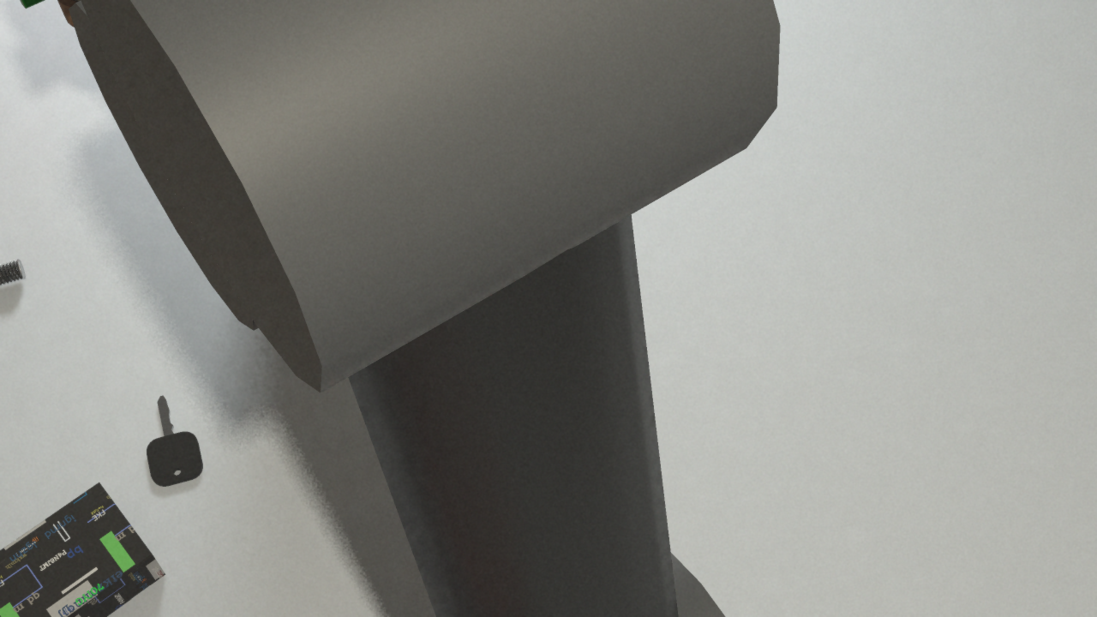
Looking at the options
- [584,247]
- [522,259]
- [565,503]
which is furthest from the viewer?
[565,503]

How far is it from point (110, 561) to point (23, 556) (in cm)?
4.3

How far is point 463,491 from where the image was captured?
0.40 metres

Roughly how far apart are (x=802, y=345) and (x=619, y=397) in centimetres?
46.5

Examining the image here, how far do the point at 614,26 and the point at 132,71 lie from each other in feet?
0.35

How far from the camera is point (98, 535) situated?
749 millimetres

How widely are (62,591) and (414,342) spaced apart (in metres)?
0.45

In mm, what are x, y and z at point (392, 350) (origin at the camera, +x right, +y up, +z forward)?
(-34, -9, 328)

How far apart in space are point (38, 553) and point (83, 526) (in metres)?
0.02

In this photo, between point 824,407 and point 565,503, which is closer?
point 565,503

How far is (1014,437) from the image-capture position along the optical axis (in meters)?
0.82

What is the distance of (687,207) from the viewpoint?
88.6cm

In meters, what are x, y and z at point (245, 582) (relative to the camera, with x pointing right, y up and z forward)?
(-0.157, -0.141, 0.774)

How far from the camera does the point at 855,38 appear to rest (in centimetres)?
94.7

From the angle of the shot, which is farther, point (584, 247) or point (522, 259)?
point (584, 247)

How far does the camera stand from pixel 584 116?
0.987ft

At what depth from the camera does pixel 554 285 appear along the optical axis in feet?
1.14

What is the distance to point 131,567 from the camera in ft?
2.43

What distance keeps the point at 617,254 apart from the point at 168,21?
0.13 metres

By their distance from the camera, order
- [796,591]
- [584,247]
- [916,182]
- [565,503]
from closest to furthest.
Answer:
[584,247]
[565,503]
[796,591]
[916,182]

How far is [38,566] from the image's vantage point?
0.74 meters

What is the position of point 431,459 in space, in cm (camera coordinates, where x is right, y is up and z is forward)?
(-3.1, -4.0, 39.4)

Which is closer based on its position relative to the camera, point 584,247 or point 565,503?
point 584,247
